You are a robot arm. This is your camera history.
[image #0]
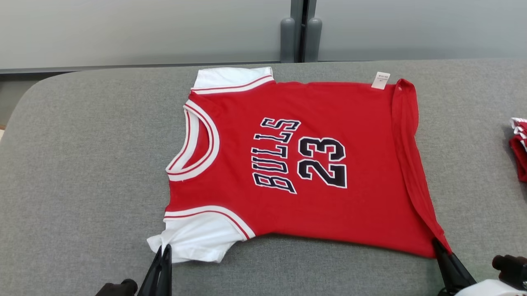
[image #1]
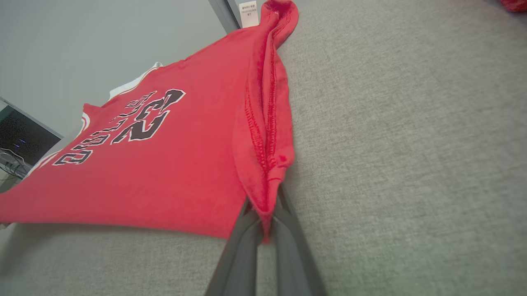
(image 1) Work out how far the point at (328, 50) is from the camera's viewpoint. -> 17.8cm
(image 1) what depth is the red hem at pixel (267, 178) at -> 10.2cm
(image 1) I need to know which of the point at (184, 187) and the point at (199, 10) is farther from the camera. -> The point at (199, 10)
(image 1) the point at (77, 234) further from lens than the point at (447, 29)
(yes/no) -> Yes
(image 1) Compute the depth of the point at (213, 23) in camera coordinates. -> 61.4cm
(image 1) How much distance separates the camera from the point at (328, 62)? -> 16.6cm
